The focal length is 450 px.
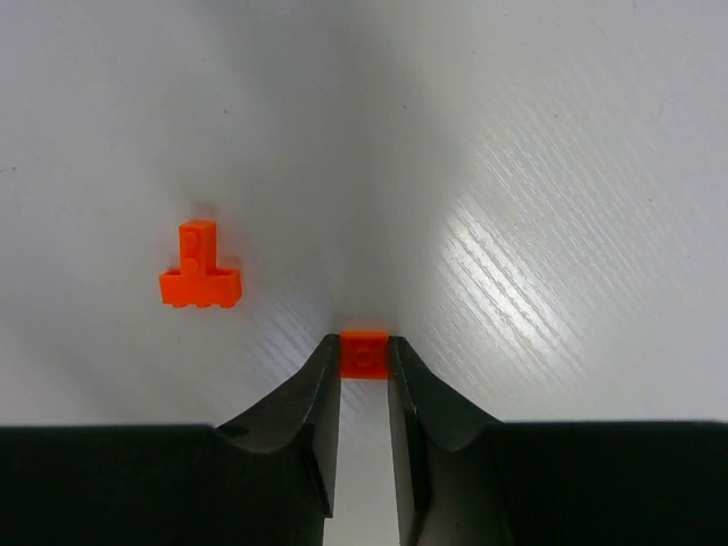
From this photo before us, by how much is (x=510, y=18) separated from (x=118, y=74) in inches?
4.43

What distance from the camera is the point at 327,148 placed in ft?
0.437

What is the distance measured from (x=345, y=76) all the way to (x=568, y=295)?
9.6 centimetres

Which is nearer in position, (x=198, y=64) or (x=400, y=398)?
(x=400, y=398)

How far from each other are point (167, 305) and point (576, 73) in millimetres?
145

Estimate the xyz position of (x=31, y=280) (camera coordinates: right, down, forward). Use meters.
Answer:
(-0.114, 0.001, 0.149)

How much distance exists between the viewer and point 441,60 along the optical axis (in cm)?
12.5

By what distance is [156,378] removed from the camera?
0.158 metres

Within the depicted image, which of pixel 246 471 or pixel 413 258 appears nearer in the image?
pixel 246 471

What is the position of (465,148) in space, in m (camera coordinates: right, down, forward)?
(0.028, -0.038, 0.132)

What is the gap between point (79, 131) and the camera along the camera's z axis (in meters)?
0.134

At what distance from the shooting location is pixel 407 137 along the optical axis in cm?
13.1

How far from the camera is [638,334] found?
5.79 inches

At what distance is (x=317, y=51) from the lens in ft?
0.412

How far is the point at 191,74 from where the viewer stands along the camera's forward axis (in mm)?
128

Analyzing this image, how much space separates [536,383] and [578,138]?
0.265 ft

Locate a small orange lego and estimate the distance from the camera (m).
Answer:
(364, 352), 0.147 m

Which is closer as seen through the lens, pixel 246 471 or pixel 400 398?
pixel 246 471
